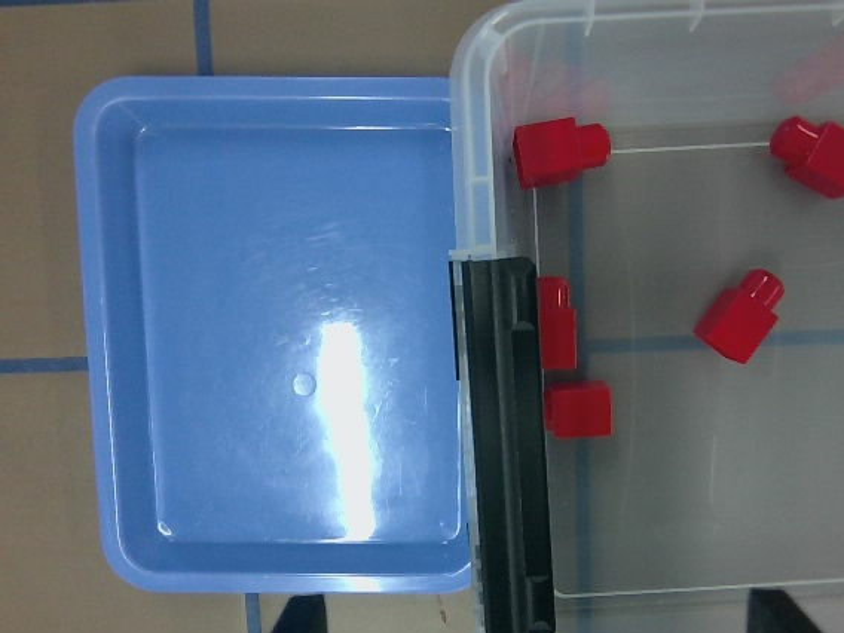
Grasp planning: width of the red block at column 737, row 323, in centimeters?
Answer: 3.7cm
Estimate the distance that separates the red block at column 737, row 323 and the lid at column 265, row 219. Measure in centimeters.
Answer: 30.9cm
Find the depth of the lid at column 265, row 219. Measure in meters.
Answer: 0.451m
